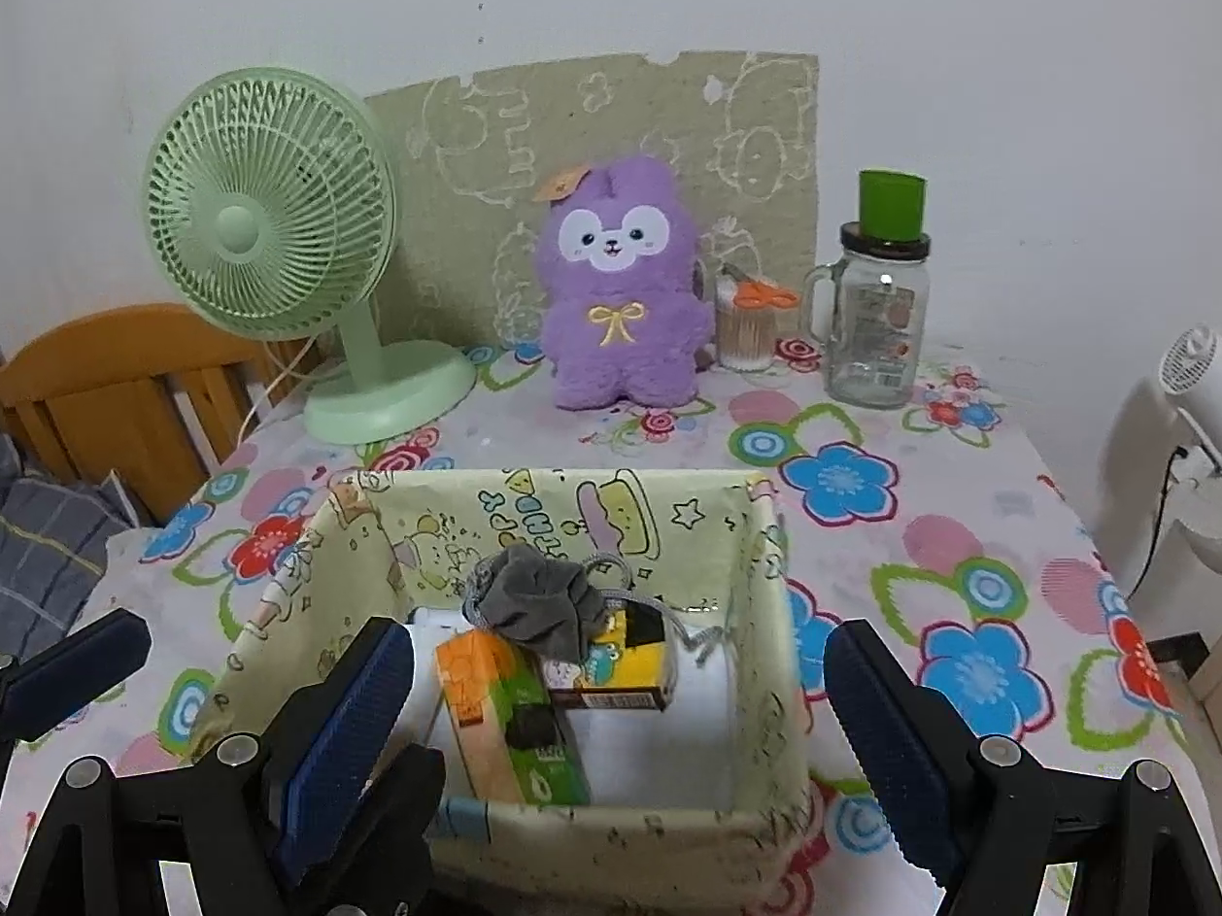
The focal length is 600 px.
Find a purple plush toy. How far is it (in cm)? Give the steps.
Pixel: (623, 288)
Edge pixels: (544, 289), (694, 278)
Size in the image = √((694 - 544)² + (289 - 278)²) = 150 px
Actual size ≈ 12.3 cm
Depth = focal length · actual size / size in the image = 600 · 12.3 / 150 = 49.2 cm
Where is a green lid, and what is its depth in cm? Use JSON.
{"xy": [893, 206], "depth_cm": 36.8}
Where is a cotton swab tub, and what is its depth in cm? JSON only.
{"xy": [749, 331], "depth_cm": 49.9}
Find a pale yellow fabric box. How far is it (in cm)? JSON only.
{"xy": [623, 841], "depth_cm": 13.0}
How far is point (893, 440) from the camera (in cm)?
41.9
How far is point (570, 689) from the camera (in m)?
0.241
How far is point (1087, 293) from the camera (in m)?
0.493
